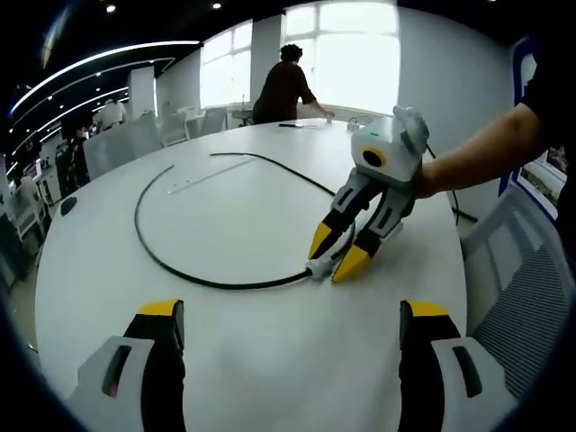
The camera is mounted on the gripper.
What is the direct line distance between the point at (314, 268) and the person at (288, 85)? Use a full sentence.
The segment joining the point at (314, 268) and the person at (288, 85) has a length of 64.4 in.
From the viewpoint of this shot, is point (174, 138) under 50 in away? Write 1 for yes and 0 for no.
0
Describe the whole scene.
A dark cable lies curved across a large white table in a bright office-like room. On the right, someone's arm holds a white gripper with yellow-tipped fingers at a pale fitting on the cable. Another person in dark clothes leans over the far side of the table near the windows.
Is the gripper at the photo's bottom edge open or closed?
The gripper at the bottom edge is open, with its two jaws wide apart.
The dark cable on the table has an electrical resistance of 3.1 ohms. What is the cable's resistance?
The cable's resistance is 3.1 ohms.
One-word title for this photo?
Gripping
